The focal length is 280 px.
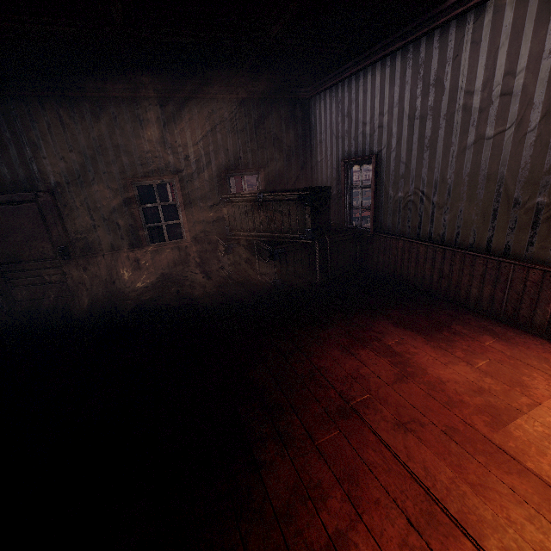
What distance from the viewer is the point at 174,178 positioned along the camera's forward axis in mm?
6051

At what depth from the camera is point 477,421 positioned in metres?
2.34

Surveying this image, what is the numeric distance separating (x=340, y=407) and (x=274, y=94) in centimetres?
661

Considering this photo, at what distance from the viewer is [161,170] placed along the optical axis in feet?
19.5

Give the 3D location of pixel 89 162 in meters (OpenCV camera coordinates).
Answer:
(-3.65, -2.23, 5.43)

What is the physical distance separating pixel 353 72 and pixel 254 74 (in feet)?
6.15

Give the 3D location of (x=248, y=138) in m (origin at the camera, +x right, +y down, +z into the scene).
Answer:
(-0.63, -3.21, 6.45)

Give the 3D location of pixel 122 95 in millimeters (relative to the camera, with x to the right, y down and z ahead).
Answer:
(-2914, -3440, 5254)

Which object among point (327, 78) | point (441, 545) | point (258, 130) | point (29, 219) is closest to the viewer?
point (441, 545)

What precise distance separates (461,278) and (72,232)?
7145 millimetres

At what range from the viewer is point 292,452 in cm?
222

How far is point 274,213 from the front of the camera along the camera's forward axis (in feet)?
17.0

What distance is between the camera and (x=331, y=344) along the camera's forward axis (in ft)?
11.6

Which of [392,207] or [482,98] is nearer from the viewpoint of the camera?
[482,98]

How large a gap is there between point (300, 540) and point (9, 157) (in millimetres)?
7001

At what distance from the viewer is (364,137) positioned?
5.34m

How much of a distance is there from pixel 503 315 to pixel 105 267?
7181 mm

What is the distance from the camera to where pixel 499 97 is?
3240 millimetres

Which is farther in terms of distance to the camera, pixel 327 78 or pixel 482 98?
pixel 327 78

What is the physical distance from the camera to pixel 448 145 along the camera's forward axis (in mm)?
3904

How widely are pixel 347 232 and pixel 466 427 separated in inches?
152

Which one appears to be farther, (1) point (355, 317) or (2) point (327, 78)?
(2) point (327, 78)

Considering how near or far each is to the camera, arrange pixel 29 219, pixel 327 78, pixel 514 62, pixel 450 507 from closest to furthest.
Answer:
1. pixel 450 507
2. pixel 514 62
3. pixel 29 219
4. pixel 327 78
